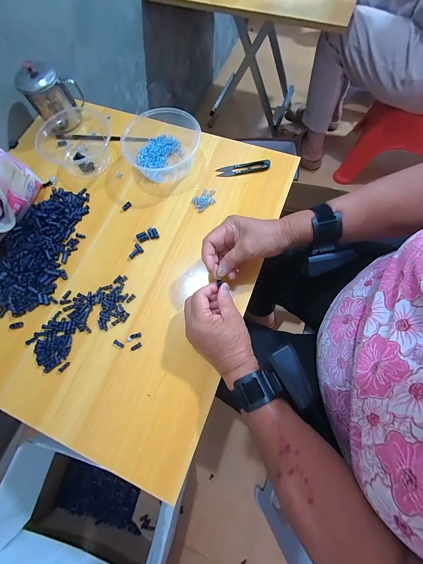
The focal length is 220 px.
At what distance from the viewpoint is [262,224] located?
30.1 centimetres

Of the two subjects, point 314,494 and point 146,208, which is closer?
point 314,494

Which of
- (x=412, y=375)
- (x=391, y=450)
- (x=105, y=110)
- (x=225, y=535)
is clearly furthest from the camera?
(x=225, y=535)

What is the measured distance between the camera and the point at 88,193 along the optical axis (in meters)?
0.424

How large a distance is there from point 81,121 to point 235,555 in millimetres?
1222

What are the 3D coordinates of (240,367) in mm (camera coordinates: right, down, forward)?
(36, 105, 268)

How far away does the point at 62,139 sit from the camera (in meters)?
0.466

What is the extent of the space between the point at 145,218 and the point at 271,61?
3.468ft

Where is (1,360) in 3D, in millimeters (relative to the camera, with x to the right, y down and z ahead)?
(-330, 123, 342)

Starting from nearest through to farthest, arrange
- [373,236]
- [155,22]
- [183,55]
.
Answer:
[373,236]
[155,22]
[183,55]

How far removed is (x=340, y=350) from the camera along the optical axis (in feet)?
0.887

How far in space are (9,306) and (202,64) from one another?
4.085ft

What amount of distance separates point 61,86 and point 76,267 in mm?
362

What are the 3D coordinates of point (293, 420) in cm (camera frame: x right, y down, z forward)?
(9.0, 15.3, 24.1)

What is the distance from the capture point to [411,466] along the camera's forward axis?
150 millimetres

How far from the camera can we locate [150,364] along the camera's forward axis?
33.3 centimetres

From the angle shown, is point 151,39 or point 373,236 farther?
point 151,39

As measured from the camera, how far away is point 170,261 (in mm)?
383

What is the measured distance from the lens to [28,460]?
0.538m

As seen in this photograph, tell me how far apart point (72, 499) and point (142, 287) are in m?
0.840

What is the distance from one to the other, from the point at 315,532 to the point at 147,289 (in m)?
0.334

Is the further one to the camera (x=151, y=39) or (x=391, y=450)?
(x=151, y=39)

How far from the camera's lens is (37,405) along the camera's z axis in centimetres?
31.9
